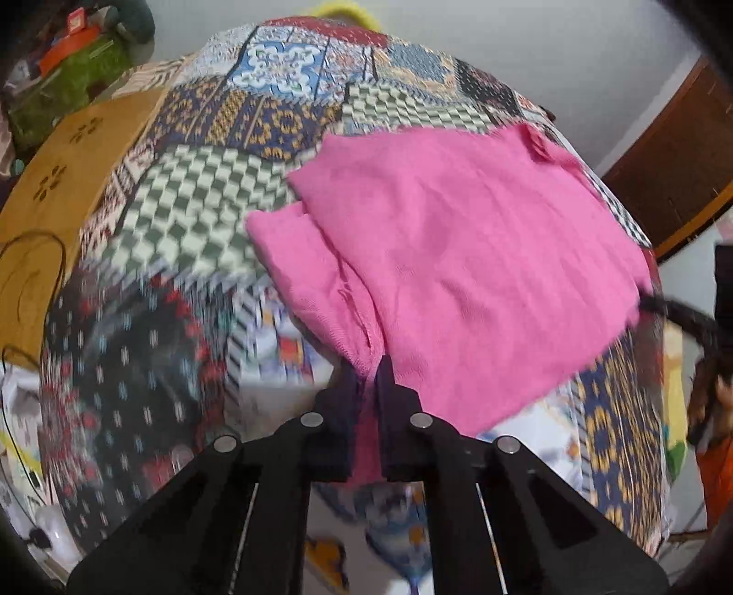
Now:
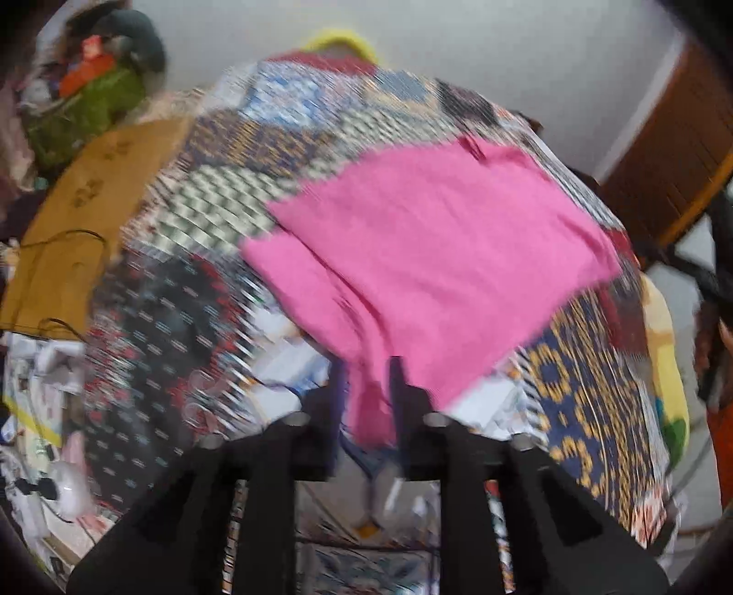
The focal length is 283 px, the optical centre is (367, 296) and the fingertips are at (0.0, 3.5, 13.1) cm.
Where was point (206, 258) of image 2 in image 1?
[171, 282]
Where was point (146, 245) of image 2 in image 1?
[101, 260]
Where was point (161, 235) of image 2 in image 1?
[119, 244]
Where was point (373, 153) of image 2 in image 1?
[388, 131]
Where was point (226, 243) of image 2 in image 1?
[197, 258]
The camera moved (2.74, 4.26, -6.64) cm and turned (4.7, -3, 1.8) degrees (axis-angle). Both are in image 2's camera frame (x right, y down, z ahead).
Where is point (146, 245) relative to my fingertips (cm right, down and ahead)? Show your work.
Same point in image 1: (101, 260)
Lens distortion: too large to triangulate
Estimated depth ≈ 22.0 cm
Right of the camera ≈ -22.6 cm
Down from the camera ≈ -5.2 cm
Offset = (right, down, depth) − fingertips = (-22.6, -5.2, 22.0) − (0.0, 3.5, 13.1) = (-22.6, -8.7, 8.9) cm
Between the fingers? no
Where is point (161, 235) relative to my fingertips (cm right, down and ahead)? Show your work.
Same point in image 1: (119, 244)
Lens distortion: too large to triangulate
Estimated depth ≈ 23.3 cm
Right of the camera ≈ -21.6 cm
Down from the camera ≈ -6.4 cm
Offset = (right, down, depth) − fingertips = (-21.6, -6.4, 23.3) − (0.0, 3.5, 13.1) = (-21.6, -9.9, 10.2) cm
Between the fingers? no
